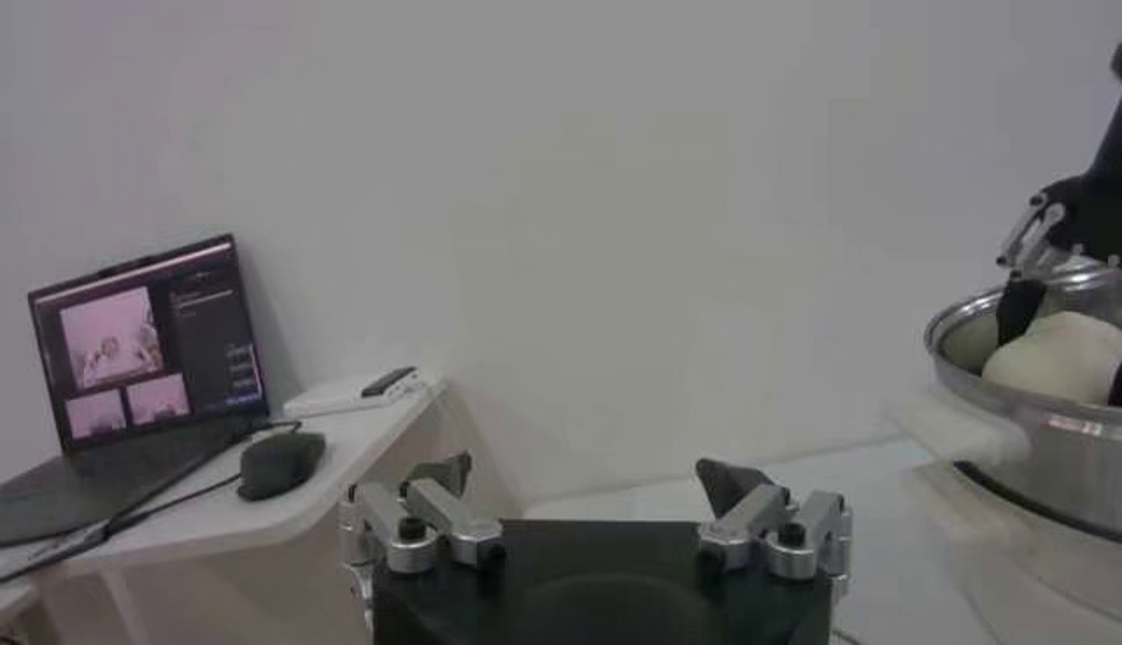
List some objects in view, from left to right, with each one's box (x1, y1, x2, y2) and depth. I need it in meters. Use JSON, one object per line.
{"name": "black laptop", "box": [0, 235, 268, 545], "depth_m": 0.811}
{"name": "black computer mouse", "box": [237, 433, 326, 501], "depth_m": 0.514}
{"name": "white router box", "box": [282, 370, 428, 419], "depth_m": 0.729}
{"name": "metal pot", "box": [924, 268, 1122, 542], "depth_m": 0.299}
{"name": "white plush toy", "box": [982, 312, 1122, 405], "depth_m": 0.337}

